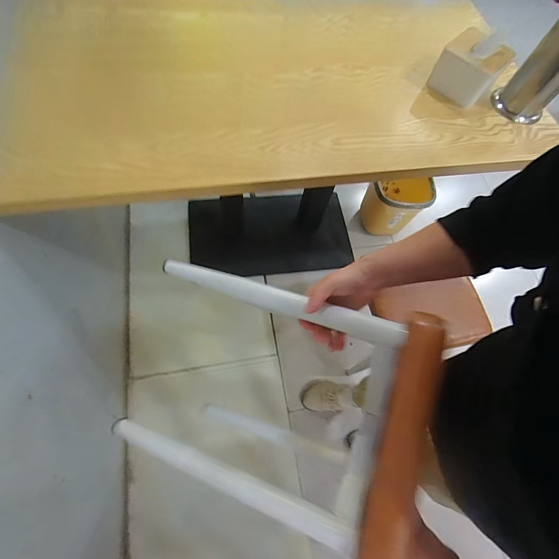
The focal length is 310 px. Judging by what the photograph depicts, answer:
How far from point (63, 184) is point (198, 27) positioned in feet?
1.656

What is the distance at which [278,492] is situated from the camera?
403 millimetres

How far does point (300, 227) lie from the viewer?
4.113ft

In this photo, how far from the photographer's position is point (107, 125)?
616 mm

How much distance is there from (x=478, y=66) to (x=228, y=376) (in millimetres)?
1109

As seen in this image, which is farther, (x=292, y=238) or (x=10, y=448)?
(x=292, y=238)

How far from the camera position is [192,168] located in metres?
0.581

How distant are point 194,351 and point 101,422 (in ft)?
1.177

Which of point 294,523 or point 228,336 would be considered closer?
point 294,523

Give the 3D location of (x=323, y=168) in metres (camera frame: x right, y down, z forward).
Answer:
(0.085, -0.216, 0.604)

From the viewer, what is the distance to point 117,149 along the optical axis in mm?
592

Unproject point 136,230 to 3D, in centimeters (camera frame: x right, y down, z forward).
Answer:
(-54.7, -18.9, 118.8)

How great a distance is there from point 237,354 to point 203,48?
948 millimetres

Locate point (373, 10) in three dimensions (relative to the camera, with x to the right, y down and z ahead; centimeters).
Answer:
(22.0, -62.9, 72.3)

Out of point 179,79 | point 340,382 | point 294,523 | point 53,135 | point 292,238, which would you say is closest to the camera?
point 294,523

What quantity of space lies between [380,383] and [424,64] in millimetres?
770

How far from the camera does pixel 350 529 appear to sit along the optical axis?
1.201 feet

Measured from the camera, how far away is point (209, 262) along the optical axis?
130.7 cm

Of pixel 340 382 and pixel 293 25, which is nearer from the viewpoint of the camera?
pixel 293 25

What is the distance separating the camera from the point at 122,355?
1.082 meters

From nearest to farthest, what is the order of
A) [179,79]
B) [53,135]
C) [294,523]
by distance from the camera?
[294,523], [53,135], [179,79]

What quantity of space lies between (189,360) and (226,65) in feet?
3.055

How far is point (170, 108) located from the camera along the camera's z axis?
2.050ft
